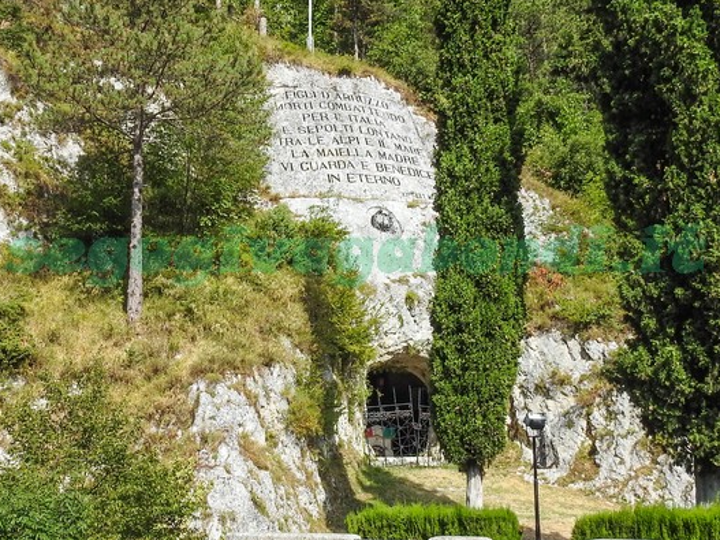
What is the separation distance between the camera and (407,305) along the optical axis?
22.9m

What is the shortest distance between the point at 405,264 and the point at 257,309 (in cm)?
726

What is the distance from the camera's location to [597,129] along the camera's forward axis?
36.8 meters

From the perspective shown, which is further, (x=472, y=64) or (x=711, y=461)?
(x=472, y=64)

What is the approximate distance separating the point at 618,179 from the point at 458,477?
409 inches

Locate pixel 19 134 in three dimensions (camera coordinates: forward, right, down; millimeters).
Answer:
(20939, -9561, -3758)

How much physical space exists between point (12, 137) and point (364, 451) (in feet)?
43.3

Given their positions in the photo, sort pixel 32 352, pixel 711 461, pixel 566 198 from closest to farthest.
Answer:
pixel 711 461 → pixel 32 352 → pixel 566 198

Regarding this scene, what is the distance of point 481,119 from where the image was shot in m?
17.1

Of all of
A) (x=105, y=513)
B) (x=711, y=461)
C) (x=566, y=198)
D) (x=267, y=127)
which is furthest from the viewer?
(x=566, y=198)

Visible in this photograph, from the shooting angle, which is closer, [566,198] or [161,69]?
[161,69]

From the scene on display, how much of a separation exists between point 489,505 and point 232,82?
12.2m

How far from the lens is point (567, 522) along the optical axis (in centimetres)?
1789

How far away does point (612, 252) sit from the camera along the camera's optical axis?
13330 millimetres

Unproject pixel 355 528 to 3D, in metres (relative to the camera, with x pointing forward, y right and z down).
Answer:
(12.74, -0.08, 4.54)

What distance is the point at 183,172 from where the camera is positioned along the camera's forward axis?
789 inches

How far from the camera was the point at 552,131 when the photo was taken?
35.3 metres

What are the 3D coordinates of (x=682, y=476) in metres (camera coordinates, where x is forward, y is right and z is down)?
(20.27, 8.84, 5.69)

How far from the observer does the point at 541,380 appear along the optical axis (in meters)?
22.7

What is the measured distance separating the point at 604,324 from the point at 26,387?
1644 cm

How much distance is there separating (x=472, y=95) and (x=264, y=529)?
412 inches

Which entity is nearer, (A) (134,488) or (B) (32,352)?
(A) (134,488)

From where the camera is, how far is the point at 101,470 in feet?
34.3
